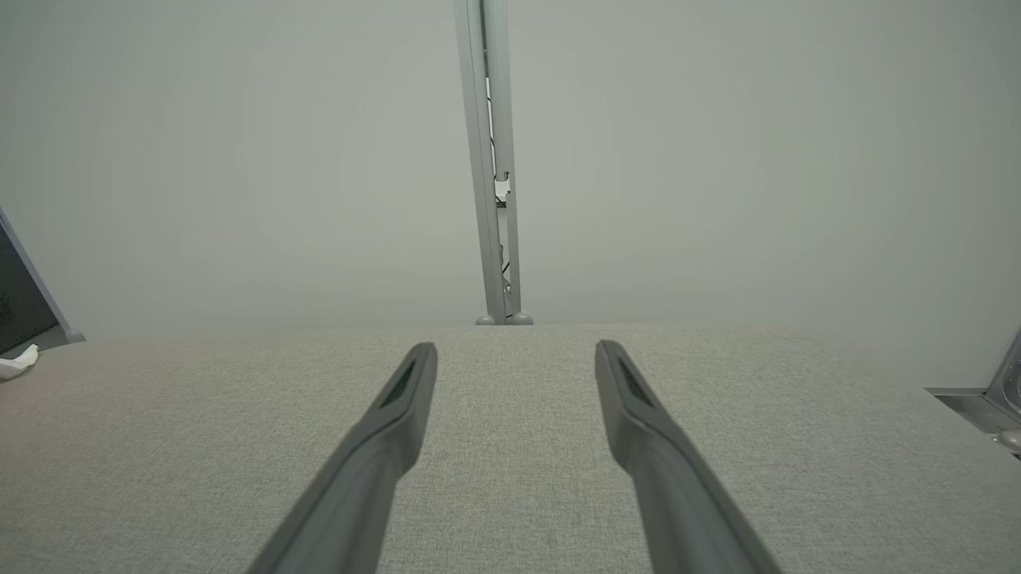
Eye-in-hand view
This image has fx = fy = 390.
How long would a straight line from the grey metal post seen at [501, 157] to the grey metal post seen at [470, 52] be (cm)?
15.5
